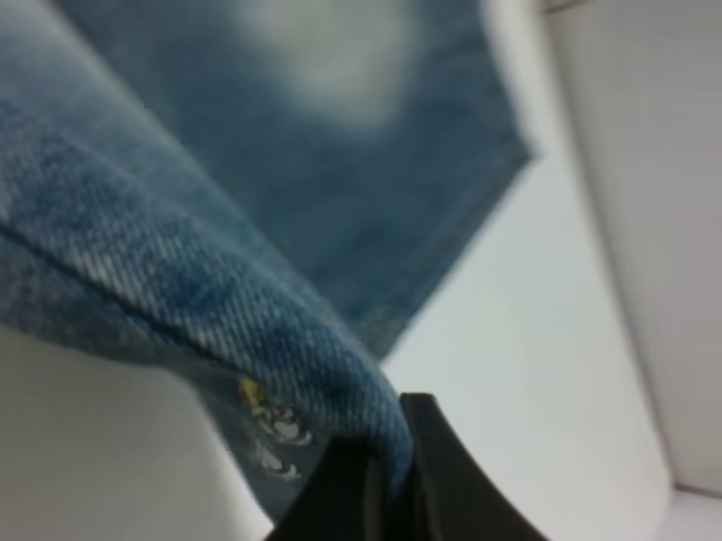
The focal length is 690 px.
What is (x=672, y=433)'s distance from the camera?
1.833 ft

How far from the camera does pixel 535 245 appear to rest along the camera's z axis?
0.46 m

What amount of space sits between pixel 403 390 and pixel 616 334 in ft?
0.78

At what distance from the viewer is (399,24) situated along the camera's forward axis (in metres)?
0.35

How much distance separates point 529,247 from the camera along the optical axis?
451 millimetres

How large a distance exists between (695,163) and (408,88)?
197mm

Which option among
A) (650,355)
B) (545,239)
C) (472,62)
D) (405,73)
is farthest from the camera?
(650,355)

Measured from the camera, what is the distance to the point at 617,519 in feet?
1.71

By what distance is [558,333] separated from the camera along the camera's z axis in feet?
1.55

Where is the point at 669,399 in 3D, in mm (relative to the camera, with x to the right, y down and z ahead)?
(238, 101, 542)

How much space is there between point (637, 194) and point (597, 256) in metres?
0.06

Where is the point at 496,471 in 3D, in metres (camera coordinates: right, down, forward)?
(0.081, 0.123, 0.422)

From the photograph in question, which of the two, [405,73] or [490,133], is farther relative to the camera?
[490,133]

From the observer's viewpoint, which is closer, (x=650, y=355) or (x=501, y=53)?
(x=501, y=53)

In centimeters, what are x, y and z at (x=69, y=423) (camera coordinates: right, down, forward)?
(-10.5, 5.4, 24.7)

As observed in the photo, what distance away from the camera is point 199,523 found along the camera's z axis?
28.2cm

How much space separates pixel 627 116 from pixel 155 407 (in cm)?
33.9

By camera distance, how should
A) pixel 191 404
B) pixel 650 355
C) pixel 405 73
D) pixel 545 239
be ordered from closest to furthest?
pixel 191 404
pixel 405 73
pixel 545 239
pixel 650 355

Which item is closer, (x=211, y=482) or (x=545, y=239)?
(x=211, y=482)

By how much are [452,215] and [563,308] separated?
14.1cm

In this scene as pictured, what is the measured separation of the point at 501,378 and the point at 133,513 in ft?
0.79

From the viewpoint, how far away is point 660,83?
418 millimetres

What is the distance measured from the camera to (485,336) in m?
0.42
